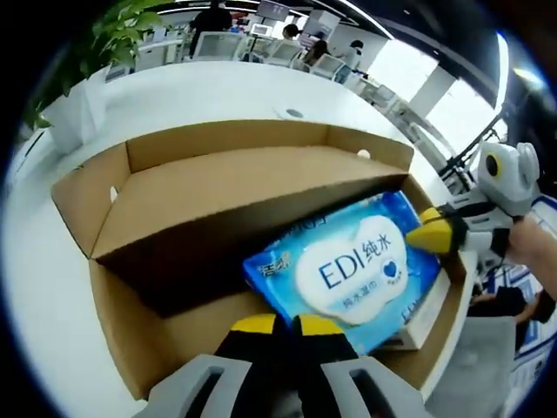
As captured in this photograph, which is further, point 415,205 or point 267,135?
point 267,135

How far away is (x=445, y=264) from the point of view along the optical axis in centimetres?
16.3

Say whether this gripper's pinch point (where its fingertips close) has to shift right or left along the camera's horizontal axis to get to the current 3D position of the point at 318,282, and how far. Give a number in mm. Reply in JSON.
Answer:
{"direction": "right", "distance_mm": 23}

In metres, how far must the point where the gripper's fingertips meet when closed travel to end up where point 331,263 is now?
0.042

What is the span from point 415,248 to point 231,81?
563 millimetres

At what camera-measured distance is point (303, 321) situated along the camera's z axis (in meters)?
0.094

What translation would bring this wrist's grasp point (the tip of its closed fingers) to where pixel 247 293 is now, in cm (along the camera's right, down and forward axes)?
(-3.2, 0.5, 2.4)

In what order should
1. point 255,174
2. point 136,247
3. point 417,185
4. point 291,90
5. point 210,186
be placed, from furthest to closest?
point 291,90 → point 417,185 → point 255,174 → point 210,186 → point 136,247

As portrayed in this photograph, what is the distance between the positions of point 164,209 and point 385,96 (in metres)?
4.855

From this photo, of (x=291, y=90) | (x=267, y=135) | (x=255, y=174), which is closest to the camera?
(x=255, y=174)

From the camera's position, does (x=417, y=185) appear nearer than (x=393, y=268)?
No

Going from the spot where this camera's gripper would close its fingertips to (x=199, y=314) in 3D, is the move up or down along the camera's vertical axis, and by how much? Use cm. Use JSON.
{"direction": "down", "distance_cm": 1.9}

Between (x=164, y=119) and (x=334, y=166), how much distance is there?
11.62 inches

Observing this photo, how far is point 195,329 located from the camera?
0.118 metres

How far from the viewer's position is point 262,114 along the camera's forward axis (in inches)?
12.07

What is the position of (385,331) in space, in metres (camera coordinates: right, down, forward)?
(0.079, 0.083, 0.118)

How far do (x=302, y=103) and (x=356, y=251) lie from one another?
0.442 meters

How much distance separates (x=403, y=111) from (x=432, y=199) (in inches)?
178.71

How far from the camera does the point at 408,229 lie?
15.6 cm

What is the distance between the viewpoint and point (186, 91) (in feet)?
0.953

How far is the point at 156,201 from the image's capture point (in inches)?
3.40

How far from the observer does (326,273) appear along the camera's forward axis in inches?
4.88

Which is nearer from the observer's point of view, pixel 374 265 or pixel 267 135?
pixel 374 265

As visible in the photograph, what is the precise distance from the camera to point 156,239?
0.066 m

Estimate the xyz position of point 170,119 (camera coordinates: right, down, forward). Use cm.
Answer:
(-20.2, -18.8, 22.6)

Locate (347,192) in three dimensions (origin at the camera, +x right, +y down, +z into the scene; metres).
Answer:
(0.047, -0.029, 0.138)

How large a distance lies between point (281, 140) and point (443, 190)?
69.9 centimetres
